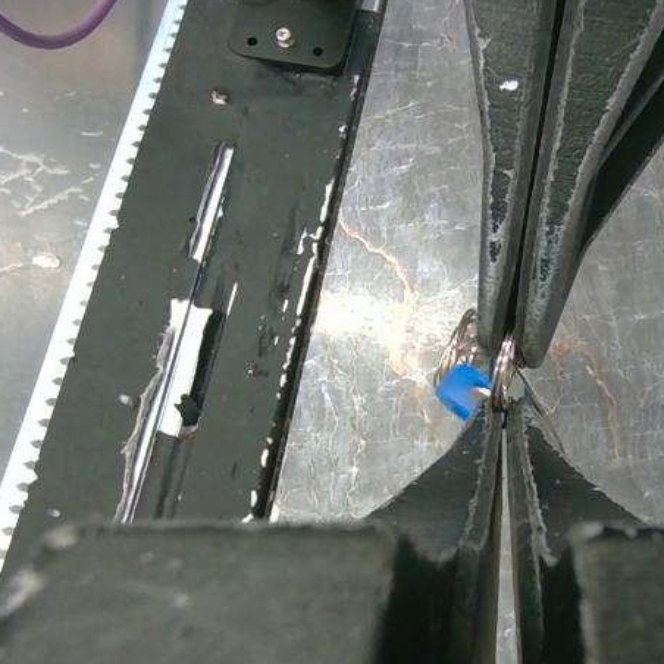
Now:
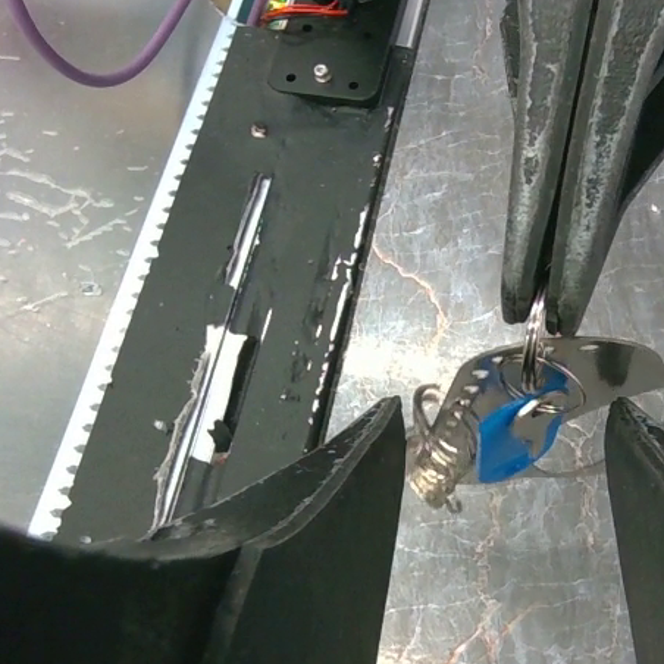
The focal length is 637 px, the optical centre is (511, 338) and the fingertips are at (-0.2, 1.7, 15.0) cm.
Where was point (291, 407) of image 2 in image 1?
[259, 382]
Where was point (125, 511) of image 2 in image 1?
[93, 485]
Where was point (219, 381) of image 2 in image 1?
[185, 355]
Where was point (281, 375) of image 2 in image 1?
[247, 350]
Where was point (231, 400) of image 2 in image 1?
[197, 374]
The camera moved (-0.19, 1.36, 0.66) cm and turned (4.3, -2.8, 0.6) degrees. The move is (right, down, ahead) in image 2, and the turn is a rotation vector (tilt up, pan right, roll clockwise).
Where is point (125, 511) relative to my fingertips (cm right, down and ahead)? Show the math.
Match in image 1: (93, 485)
Lens distortion: small
Without the rotation = (93, 485) rotated by (-4.3, 2.8, -0.6) degrees = (130, 535)
Disparity in y = 535 - 511 = 24 px
Pixels from centre = 535 - 338 = 197 px
Depth = (focal length · move down - pixels from centre · move ahead) / disparity = (637 · 1.36 - 197 · 0.66) / 24 = (866.32 - 130.02) / 24 = 736.3 / 24 = 30.7 cm
Right of the camera ≈ -18.8 cm
Down from the camera ≈ 8.5 cm
Offset = (right, down, depth) - fingertips = (-18.8, 8.5, 30.7) - (-0.2, 1.7, 15.0) = (-18.6, 6.8, 15.7) cm
Between the fingers? no
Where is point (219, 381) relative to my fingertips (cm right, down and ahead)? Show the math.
Match in image 1: (185, 355)
Lens distortion: small
Without the rotation = (185, 355) rotated by (-4.3, 2.8, -0.6) degrees = (222, 405)
Disparity in y = 405 - 381 = 24 px
Pixels from centre = 405 - 338 = 67 px
Depth = (focal length · move down - pixels from centre · move ahead) / disparity = (637 · 1.36 - 67 · 0.66) / 24 = (866.32 - 44.22) / 24 = 822.1 / 24 = 34.3 cm
Right of the camera = (x - centre x) · depth / focal length = (219 - 511) · 34.3 / 637 = -15.7 cm
Down from the camera = (y - centre y) · depth / focal length = (381 - 338) · 34.3 / 637 = 2.3 cm
Offset = (right, down, depth) - fingertips = (-15.7, 2.3, 34.3) - (-0.2, 1.7, 15.0) = (-15.5, 0.6, 19.3) cm
Between the fingers? no
